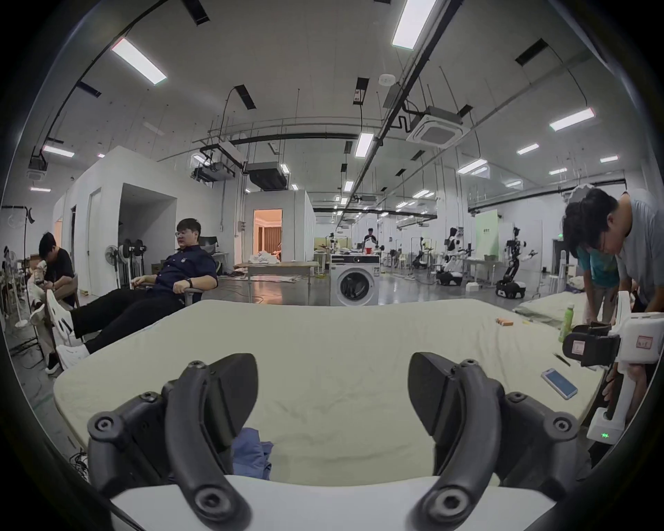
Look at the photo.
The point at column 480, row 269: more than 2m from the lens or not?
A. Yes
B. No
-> A
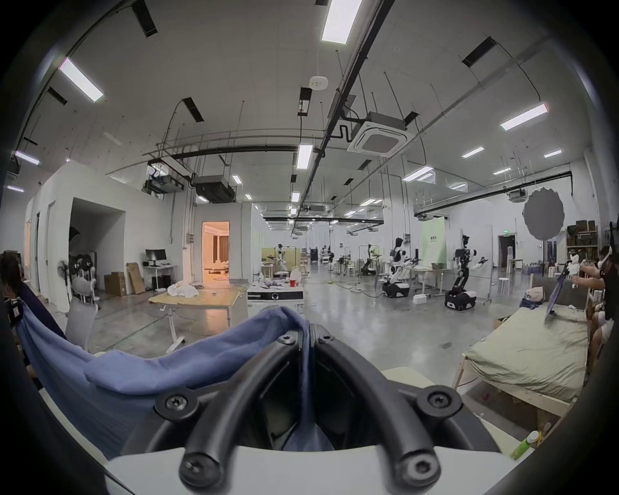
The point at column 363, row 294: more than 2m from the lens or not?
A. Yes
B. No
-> A
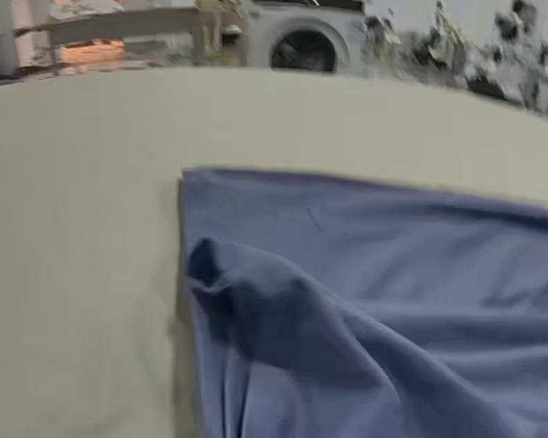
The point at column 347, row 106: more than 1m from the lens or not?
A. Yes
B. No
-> B
